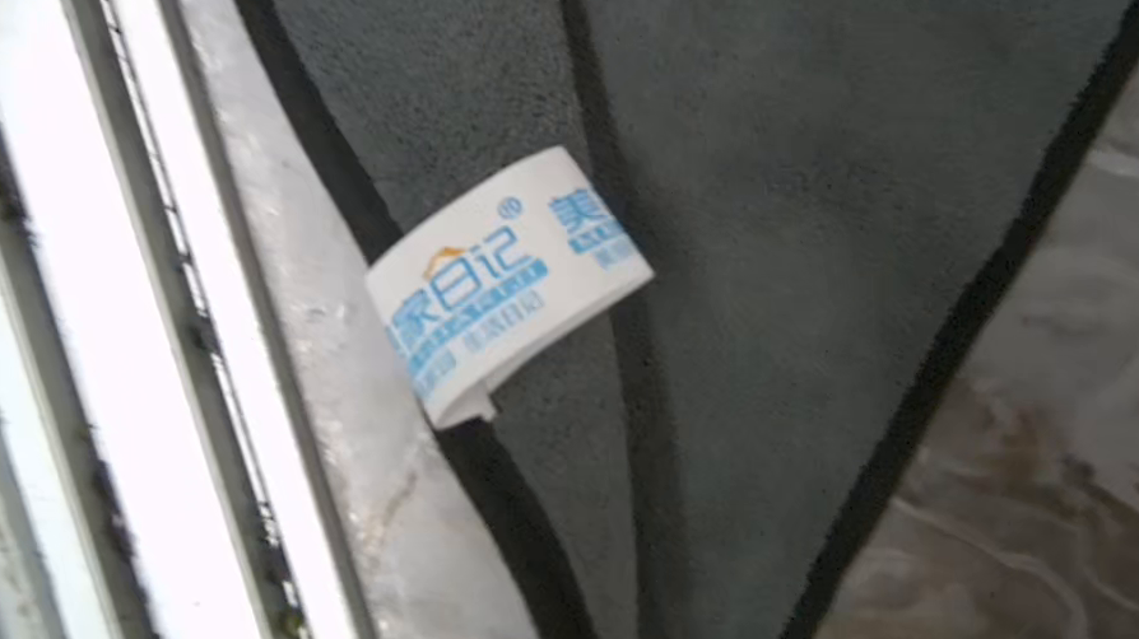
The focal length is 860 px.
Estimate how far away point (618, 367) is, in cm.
17.0
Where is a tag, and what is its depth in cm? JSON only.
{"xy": [521, 259], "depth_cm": 14.6}
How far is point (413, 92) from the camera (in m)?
0.170
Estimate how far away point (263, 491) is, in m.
0.174
